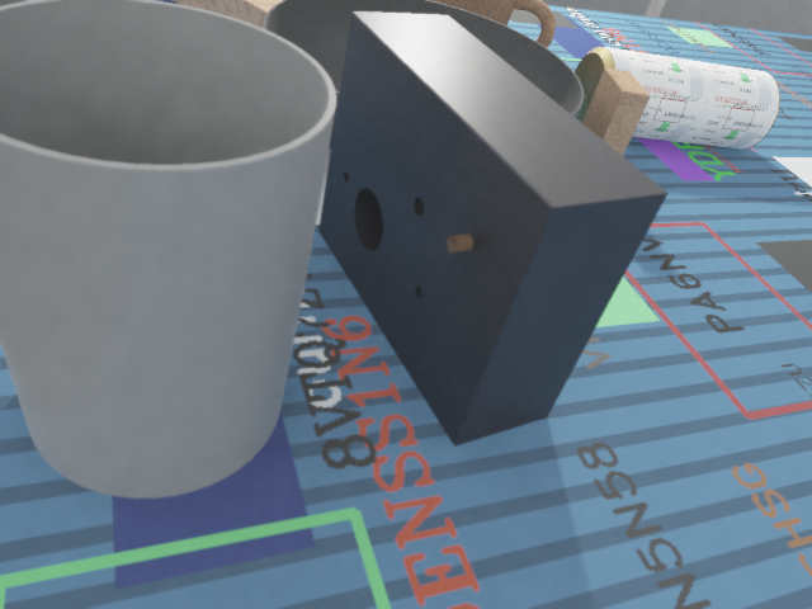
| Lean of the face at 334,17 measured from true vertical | 15° |
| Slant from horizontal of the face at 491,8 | 85° |
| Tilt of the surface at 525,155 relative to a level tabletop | 0° |
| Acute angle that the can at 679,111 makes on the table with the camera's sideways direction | 11° |
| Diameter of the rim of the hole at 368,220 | 1.0 inches |
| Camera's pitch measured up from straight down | 50° |
